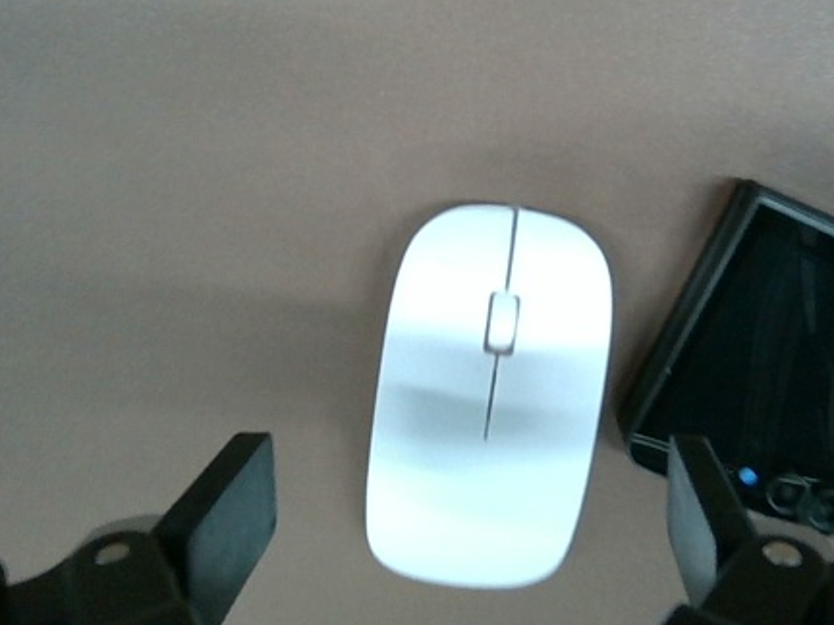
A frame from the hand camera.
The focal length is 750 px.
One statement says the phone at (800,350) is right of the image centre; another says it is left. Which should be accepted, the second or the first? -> The first
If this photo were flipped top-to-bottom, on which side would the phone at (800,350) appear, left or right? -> Right
